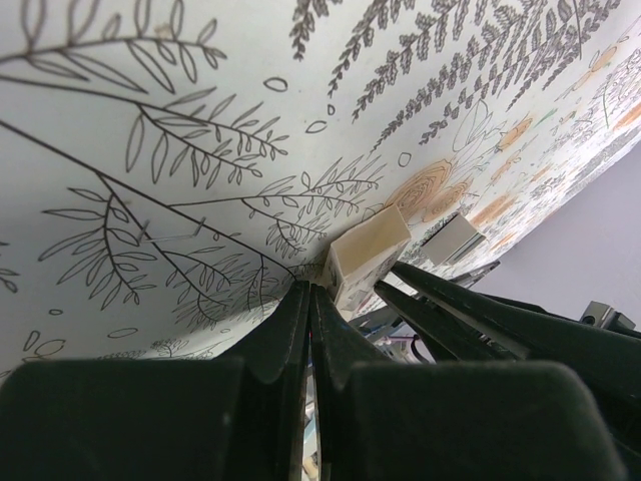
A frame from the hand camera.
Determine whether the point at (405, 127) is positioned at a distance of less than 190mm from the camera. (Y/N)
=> Y
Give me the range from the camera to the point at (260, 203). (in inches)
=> About 3.5in.
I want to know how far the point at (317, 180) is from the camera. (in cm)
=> Close to 9.5cm.
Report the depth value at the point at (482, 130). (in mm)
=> 136mm.
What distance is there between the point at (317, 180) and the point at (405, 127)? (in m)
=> Somewhere around 0.027m.
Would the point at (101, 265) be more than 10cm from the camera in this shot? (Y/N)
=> N
